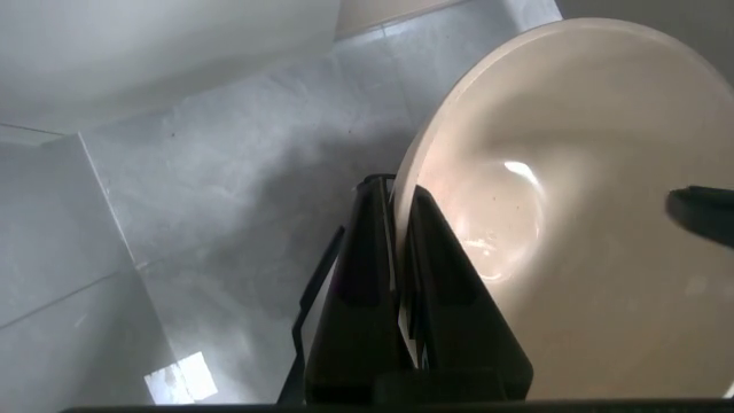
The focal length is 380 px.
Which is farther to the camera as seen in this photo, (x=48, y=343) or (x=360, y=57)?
(x=360, y=57)

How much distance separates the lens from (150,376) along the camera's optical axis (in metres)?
0.602

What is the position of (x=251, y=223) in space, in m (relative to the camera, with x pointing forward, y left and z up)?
(0.673, 0.205, -0.023)

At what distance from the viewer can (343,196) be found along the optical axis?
690 mm

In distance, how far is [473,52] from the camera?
0.679 meters

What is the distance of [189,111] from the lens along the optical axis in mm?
628

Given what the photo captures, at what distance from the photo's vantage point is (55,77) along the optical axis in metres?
0.319

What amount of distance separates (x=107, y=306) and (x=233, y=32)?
44.4 centimetres

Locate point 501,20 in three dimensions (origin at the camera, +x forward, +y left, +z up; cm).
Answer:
(67.4, -24.8, 34.6)

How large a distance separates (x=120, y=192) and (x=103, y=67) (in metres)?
0.360

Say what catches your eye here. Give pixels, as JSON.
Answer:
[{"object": "bowl", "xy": [574, 172]}]

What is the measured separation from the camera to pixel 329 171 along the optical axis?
68.0 cm

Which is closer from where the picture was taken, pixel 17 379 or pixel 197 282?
pixel 17 379

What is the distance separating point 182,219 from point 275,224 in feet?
0.525

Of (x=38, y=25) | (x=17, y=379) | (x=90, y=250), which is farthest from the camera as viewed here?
(x=90, y=250)

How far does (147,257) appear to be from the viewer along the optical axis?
0.650 m

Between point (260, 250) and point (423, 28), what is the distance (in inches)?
19.56

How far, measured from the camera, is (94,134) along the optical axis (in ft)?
1.996
